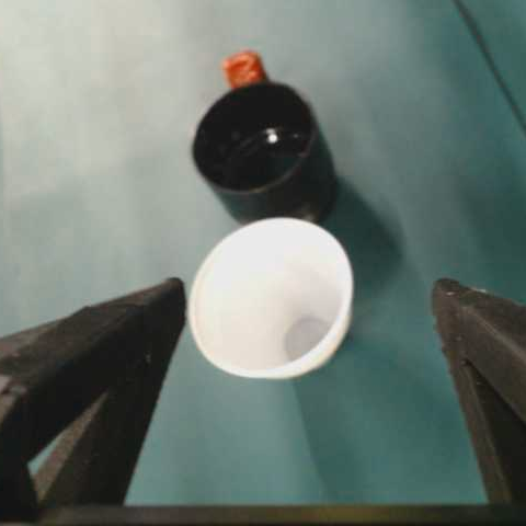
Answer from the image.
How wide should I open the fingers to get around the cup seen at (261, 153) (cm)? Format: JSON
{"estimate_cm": 7.2}
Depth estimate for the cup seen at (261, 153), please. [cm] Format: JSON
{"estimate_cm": 42.8}
